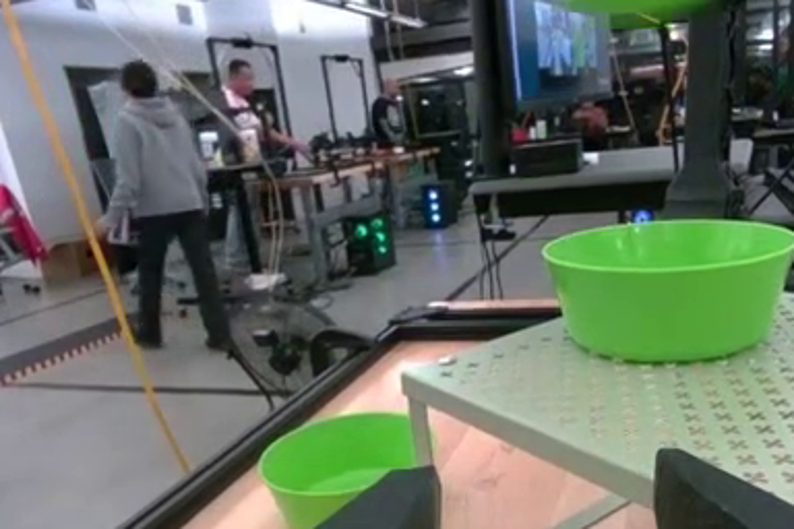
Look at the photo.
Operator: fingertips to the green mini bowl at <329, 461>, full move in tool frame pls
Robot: Left by 12.0cm / down by 18.2cm / forward by 33.6cm.
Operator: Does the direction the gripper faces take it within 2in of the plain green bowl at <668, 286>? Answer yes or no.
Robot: No.
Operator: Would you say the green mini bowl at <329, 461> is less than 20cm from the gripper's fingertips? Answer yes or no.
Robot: No.
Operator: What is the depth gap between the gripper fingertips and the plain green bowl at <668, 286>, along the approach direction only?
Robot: Approximately 17.6cm.
